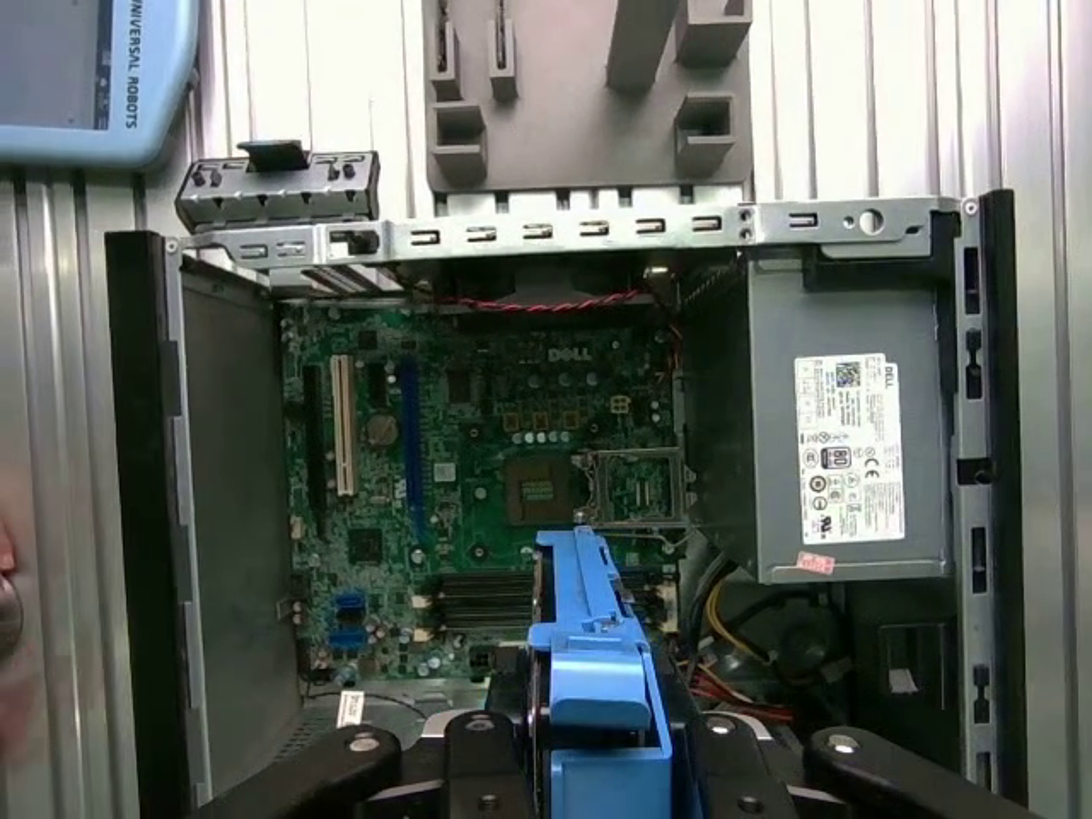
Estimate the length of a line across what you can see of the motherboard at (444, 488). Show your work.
Physical span ≈ 24.5 cm
Endpoints: (290, 495), (684, 479)
Span in pixels = √((684 − 290)² + (495 − 479)²) = 394 px
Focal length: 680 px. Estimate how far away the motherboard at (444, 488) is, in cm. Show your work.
Depth = focal length × physical span / span in pixels = 680 × 24.5 / 394 = 42.3 cm
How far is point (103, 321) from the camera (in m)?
0.442
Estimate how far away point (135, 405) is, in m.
0.266
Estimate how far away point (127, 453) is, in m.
0.267
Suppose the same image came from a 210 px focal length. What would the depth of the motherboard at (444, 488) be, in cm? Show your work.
Depth = focal length × physical span / span in pixels = 210 × 24.5 / 394 = 13.1 cm
